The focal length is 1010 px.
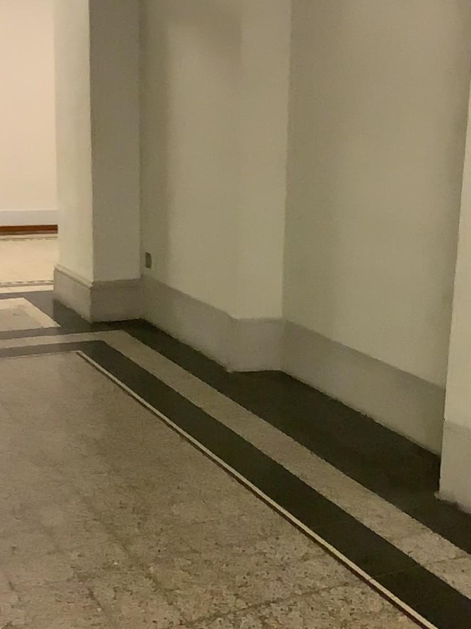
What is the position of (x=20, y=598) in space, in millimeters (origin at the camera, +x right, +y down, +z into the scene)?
(-646, 853, 3082)

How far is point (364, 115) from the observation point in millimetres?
4750

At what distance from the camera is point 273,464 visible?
13.7ft

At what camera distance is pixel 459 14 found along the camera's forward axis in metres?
4.07

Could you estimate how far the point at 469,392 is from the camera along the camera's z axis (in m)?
3.87

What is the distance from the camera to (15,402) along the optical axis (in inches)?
192

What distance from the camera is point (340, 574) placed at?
3.29 metres

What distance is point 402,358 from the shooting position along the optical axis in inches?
181

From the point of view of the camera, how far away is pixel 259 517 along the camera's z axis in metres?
3.70

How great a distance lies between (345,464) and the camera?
4205 mm
